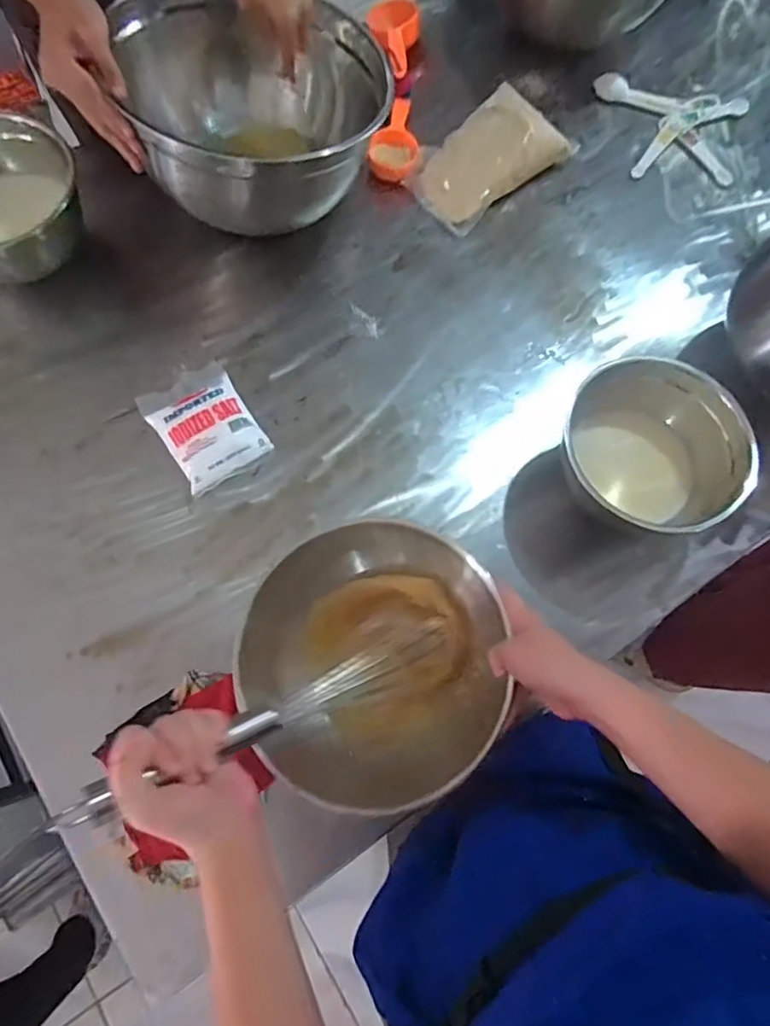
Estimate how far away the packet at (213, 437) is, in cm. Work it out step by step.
Edges: (181, 375), (241, 471)
Real size ~ 12.8 cm
Size in pixels = sqrt((241 - 181)**2 + (471 - 375)**2) = 113 px
Focal length ~ 590 px
Distance = focal length * real size / size in pixels = 590 * 12.8 / 113 = 66.8 cm
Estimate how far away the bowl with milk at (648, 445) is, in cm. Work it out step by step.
Edges: (561, 445), (758, 445)
Real size ~ 21.3 cm
Size in pixels = 758 - 561 = 197 px
Distance = focal length * real size / size in pixels = 590 * 21.3 / 197 = 63.8 cm
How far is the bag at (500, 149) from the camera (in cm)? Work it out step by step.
Edges: (434, 218), (542, 113)
Real size ~ 19.9 cm
Size in pixels = sqrt((542 - 434)**2 + (218 - 113)**2) = 151 px
Distance = focal length * real size / size in pixels = 590 * 19.9 / 151 = 77.8 cm
